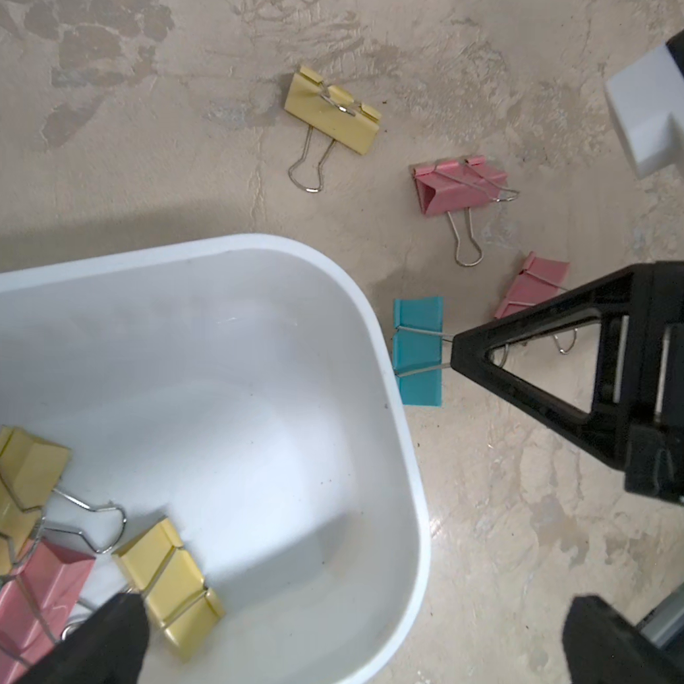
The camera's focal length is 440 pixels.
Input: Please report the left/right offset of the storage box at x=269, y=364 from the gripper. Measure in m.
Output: left: 0.046
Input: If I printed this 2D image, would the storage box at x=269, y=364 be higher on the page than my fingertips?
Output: yes
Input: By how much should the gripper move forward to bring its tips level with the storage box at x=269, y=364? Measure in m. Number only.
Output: 0.135
